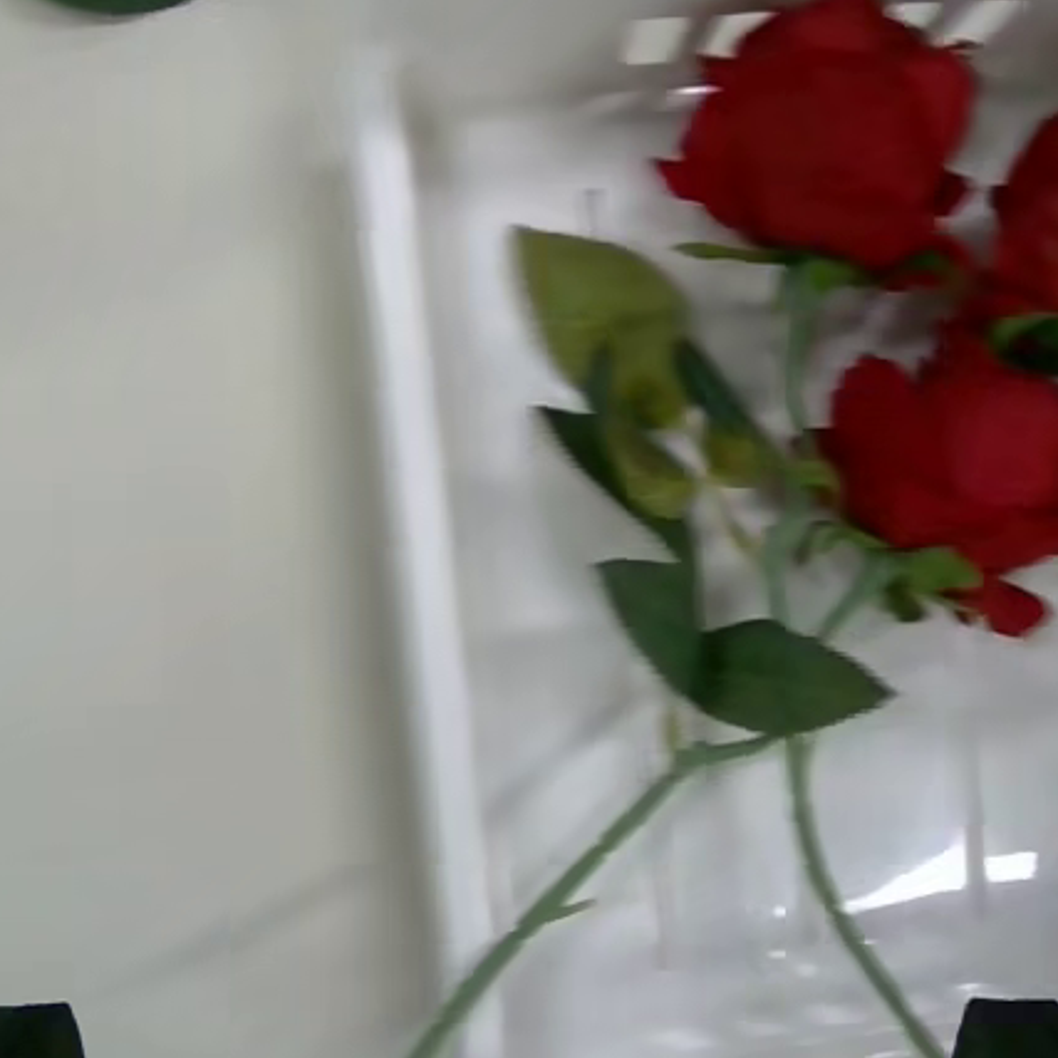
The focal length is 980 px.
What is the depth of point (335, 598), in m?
0.313
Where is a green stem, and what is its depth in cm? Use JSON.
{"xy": [556, 903], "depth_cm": 29.6}
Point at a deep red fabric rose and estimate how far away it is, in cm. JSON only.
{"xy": [1051, 219], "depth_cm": 25.3}
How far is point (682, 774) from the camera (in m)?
0.300
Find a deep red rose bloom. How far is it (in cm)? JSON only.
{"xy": [843, 127], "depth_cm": 24.2}
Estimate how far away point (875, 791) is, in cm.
32.1
